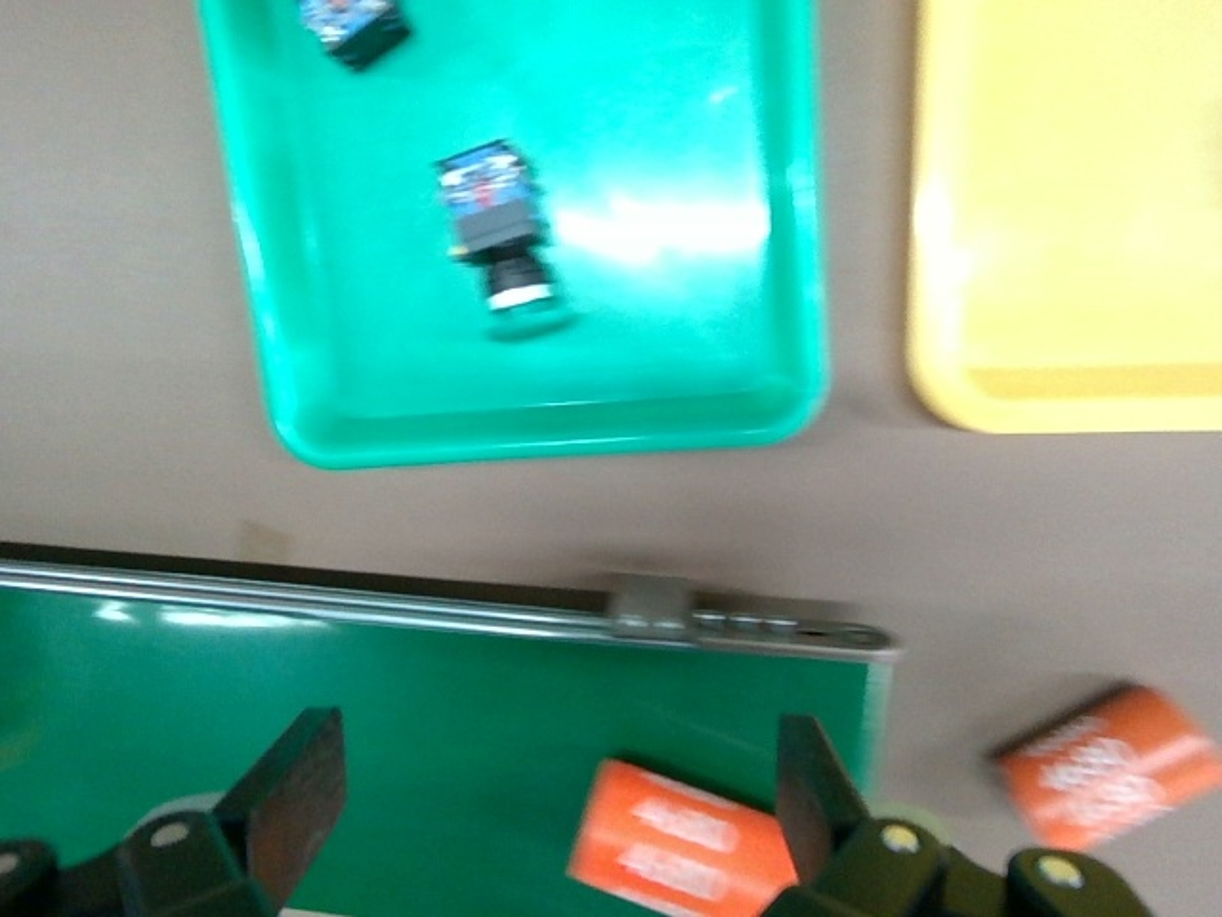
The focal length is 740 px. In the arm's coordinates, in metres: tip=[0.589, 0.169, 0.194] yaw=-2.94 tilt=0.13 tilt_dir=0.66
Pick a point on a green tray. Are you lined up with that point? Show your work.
Green tray: at (663, 119)
Going straight down, the gripper lands at: (638, 514)
Error right in the image: about 0.013 m
Error up in the image: about 0.177 m
Image right, in the arm's axes = (cos(yaw), sin(yaw)) = (cos(-2.94), sin(-2.94)) = (-0.980, -0.200)
Image up, in the arm's axes = (-sin(yaw), cos(yaw)) = (0.200, -0.980)
Move = error right * image right + error up * image up = 0.013 * (-0.980, -0.200) + 0.177 * (0.200, -0.980) = (0.023, -0.176) m
New position = tip + move = (0.589, 0.169) + (0.023, -0.176) = (0.612, -0.007) m
Length of the move = sqrt(0.023^2 + (-0.176)^2) = 0.177 m
Lined up (within 0.02 m)? 0.177 >= 0.02, so no
